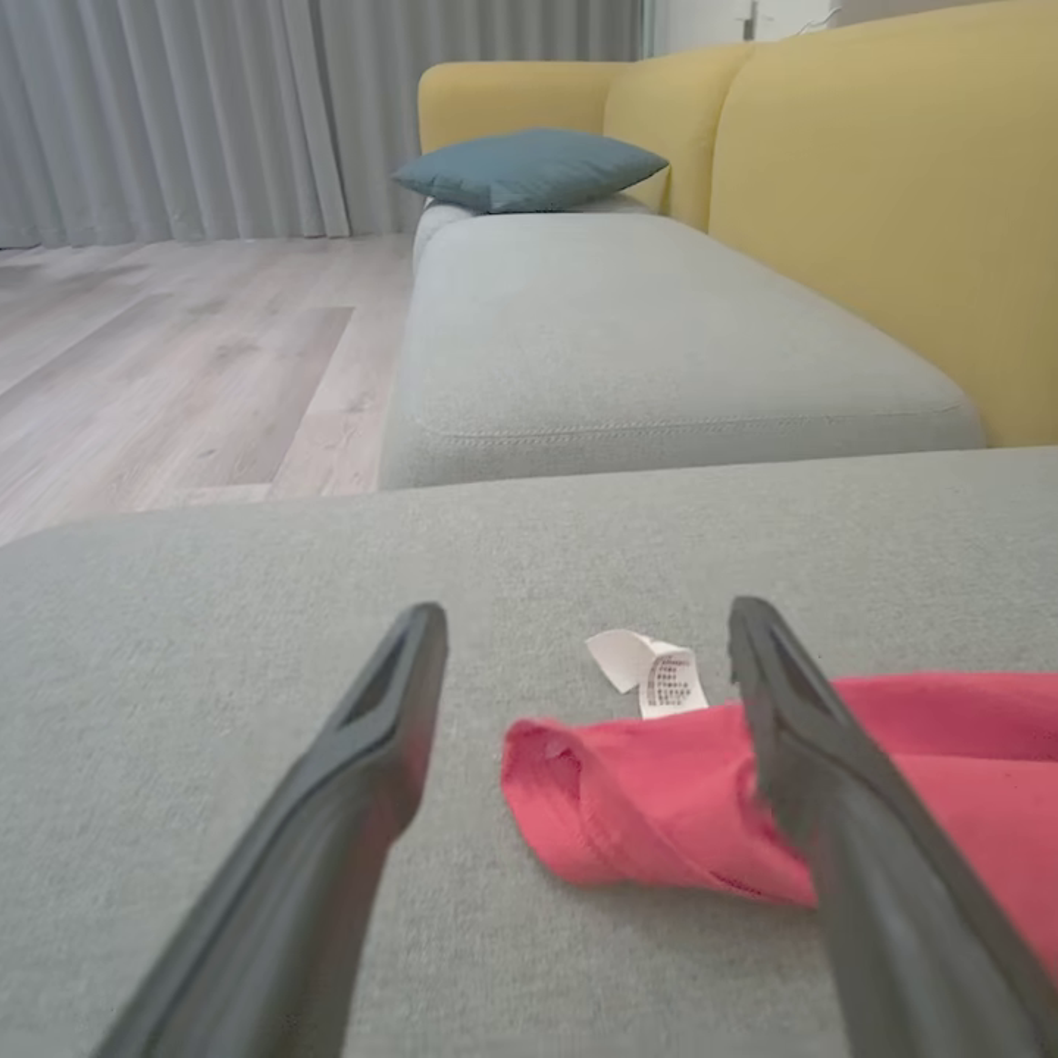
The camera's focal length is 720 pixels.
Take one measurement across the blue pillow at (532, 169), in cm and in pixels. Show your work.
True size: about 65.6 cm
Edge pixels: (394, 176), (666, 164)
Apparent size = sqrt((666 - 394)^2 + (176 - 164)^2) = 272 px
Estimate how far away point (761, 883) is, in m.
0.186
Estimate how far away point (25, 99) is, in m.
2.961
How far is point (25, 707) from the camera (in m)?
0.277
